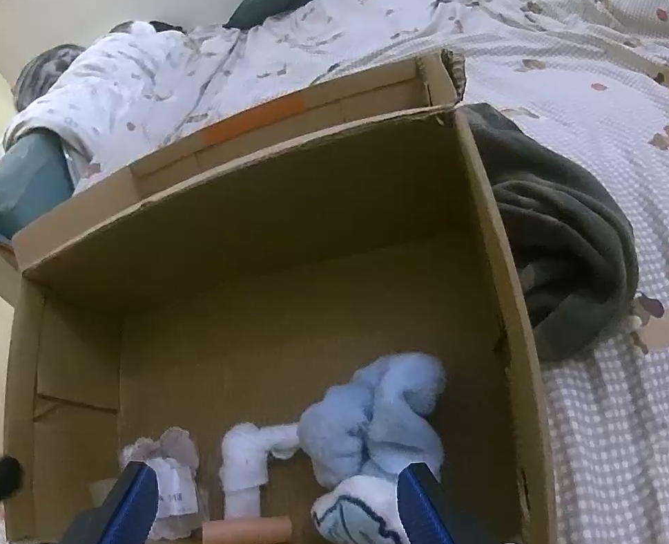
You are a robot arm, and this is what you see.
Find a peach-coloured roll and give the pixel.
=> (x=246, y=533)
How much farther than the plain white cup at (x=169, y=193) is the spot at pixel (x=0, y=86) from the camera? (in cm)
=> not in this picture
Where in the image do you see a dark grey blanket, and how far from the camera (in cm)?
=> (x=567, y=247), 21.6 centimetres
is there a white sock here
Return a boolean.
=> true
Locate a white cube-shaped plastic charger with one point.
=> no white cube-shaped plastic charger in view
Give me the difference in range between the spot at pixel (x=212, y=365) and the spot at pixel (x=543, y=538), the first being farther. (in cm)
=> 16.8 centimetres
